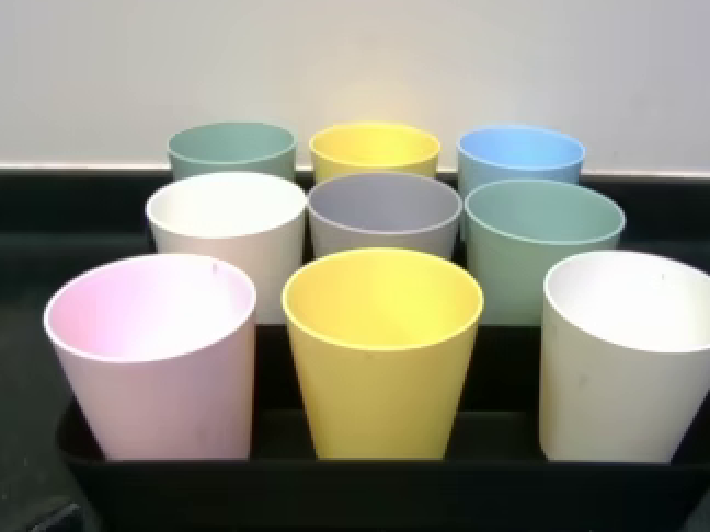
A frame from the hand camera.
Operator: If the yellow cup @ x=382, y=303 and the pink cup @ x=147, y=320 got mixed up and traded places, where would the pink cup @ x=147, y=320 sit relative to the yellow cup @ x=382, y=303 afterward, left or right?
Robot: right
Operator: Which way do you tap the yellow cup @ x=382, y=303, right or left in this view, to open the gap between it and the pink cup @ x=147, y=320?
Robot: right
